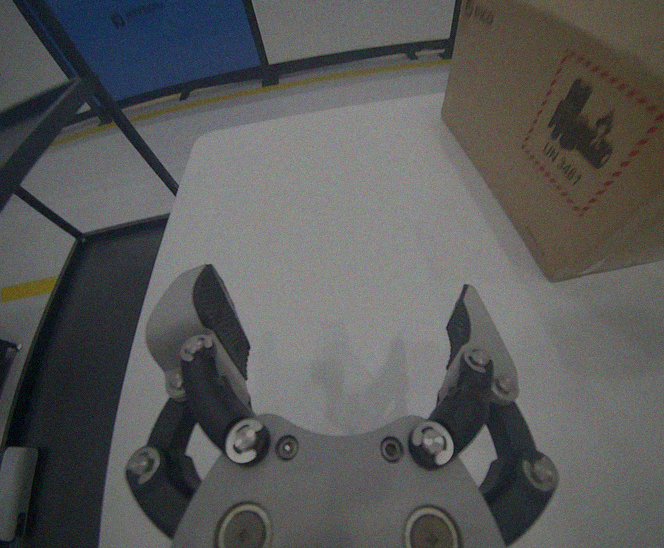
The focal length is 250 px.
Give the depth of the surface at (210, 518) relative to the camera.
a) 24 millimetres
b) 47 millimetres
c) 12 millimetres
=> b
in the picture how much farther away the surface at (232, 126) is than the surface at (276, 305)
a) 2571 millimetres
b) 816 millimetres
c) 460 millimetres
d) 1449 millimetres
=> d
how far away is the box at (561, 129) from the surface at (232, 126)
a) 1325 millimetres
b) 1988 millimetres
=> b
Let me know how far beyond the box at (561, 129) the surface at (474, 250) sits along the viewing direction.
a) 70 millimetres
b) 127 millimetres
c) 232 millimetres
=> a
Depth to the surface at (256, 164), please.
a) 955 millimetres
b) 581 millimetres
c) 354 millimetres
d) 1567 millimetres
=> c
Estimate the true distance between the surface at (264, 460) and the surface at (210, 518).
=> 14 millimetres
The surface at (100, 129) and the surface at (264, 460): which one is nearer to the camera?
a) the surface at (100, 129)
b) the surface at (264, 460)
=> b
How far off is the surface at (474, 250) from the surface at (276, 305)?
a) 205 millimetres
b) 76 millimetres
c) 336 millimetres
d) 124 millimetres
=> a
